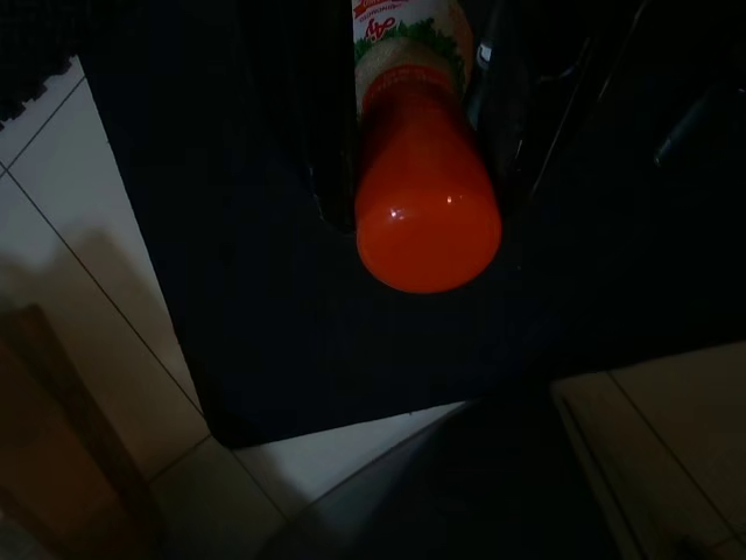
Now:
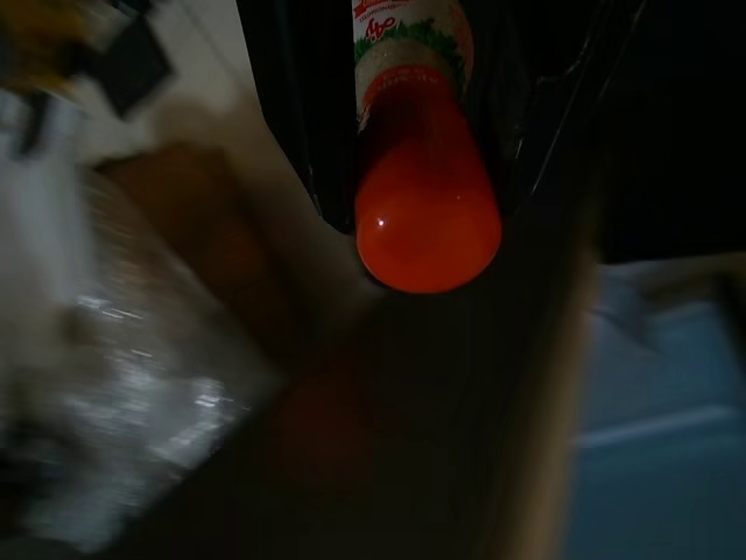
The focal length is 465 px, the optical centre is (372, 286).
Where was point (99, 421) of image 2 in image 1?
out of view
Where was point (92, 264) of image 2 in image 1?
out of view
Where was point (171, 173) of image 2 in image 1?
out of view
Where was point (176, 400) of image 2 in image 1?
out of view
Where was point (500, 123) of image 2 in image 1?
on the gripper
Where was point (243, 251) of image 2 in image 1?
[46, 433]
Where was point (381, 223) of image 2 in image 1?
moved
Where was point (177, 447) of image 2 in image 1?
out of view
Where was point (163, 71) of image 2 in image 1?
out of view
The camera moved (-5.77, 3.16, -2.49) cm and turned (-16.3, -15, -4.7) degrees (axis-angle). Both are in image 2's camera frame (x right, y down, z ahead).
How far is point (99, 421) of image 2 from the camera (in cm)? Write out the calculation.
In image 1: out of view, so can't triangulate
Depth: about 61.1 cm
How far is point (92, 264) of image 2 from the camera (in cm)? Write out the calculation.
In image 1: out of view, so can't triangulate
Depth: about 56.1 cm
